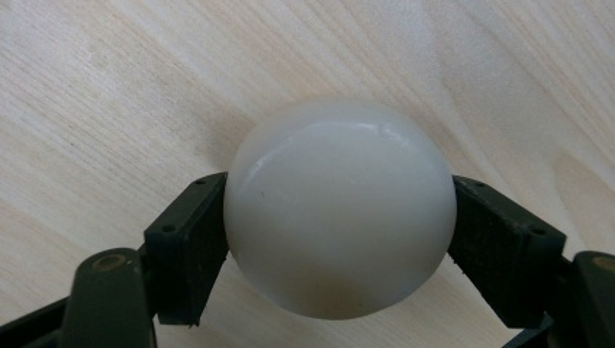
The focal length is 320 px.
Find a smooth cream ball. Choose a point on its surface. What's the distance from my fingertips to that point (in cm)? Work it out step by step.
Where the fingertips would meet: pixel (331, 198), depth ≈ 11.2 cm
Smooth cream ball: pixel (340, 206), depth ≈ 7.1 cm
Forward = object depth − fingertip depth = 7.1 − 11.2 = -4.1 cm
Right of the fingertips ≈ -0.1 cm
Down from the fingertips ≈ -0.1 cm
Distance = √(forward² + right² + down²) = √((-4.1)² + (-0.1)² + (-0.1)²) = 4.1 cm
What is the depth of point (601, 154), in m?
0.120
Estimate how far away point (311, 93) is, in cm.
10.7
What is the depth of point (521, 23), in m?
0.103
